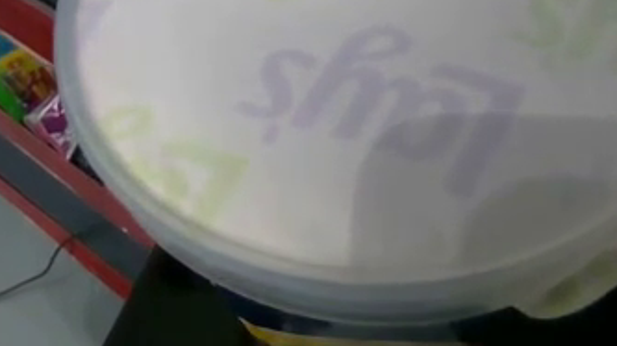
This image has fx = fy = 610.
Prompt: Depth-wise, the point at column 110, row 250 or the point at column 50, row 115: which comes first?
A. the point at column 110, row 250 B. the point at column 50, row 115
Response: B

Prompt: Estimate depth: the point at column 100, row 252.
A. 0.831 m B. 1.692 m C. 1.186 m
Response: C

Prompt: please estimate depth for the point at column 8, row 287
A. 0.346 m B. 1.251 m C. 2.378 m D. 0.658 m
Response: B

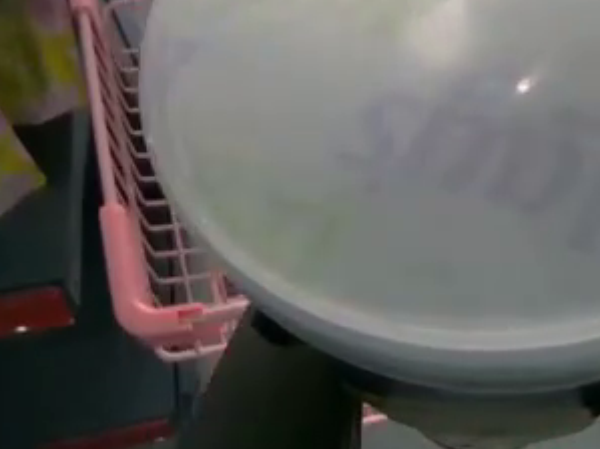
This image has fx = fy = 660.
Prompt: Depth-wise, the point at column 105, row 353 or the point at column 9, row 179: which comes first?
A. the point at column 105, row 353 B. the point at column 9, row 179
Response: B

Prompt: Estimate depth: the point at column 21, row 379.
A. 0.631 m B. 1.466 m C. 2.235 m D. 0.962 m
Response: D

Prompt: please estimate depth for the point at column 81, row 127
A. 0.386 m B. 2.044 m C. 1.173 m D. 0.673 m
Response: D

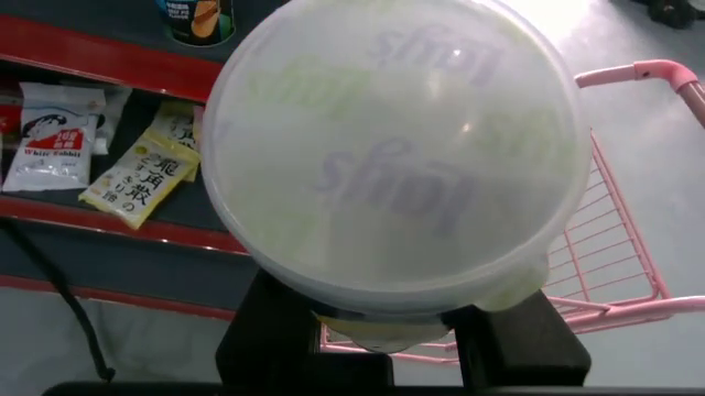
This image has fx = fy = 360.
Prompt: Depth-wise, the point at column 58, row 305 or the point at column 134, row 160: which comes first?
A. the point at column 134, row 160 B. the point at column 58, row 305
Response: A

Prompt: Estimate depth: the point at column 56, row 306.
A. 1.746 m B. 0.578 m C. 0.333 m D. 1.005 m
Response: D

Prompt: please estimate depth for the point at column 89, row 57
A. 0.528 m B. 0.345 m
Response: B

